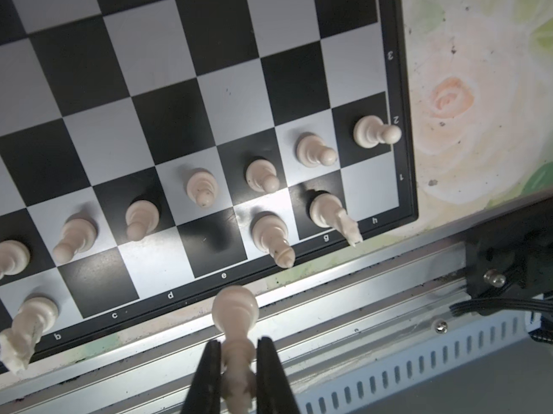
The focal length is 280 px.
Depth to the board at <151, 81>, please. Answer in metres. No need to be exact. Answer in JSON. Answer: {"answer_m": 0.12}
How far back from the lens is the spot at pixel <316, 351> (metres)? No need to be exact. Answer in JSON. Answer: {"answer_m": 0.23}
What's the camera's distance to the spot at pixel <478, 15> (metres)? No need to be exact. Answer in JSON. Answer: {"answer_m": 0.18}
